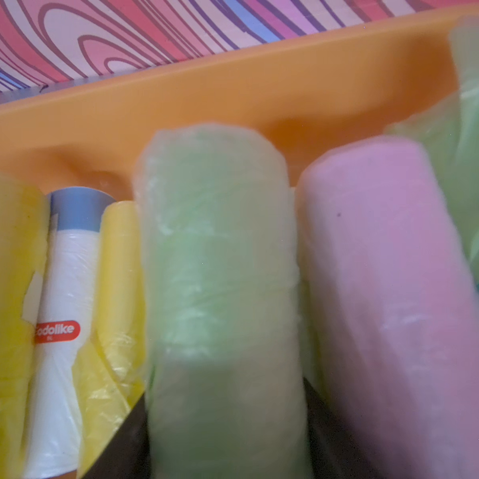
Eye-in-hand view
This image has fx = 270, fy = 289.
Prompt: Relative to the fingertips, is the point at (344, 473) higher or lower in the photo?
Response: Lower.

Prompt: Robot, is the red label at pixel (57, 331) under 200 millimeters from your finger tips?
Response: Yes.

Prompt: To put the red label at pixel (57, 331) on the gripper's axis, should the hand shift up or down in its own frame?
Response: down

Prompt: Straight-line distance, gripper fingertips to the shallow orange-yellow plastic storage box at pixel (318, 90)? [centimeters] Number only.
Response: 15.4

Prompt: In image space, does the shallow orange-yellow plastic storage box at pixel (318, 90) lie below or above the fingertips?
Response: Above.

